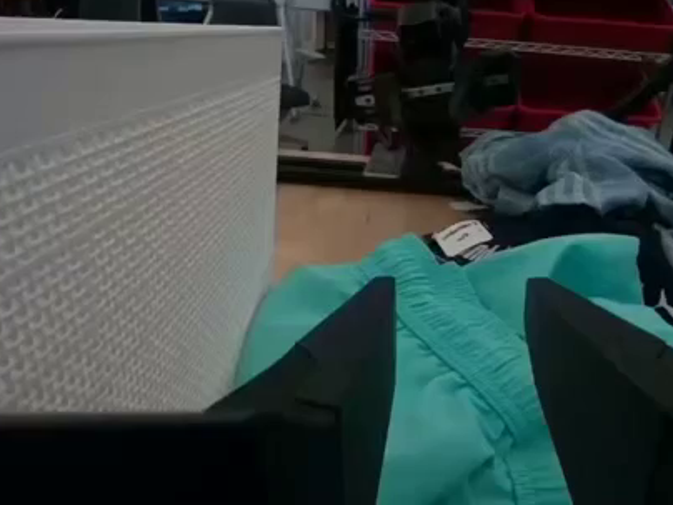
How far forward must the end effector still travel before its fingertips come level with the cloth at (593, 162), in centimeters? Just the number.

41.3

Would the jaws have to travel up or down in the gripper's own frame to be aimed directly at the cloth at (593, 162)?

down

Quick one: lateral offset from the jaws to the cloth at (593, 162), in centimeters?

right by 15.8

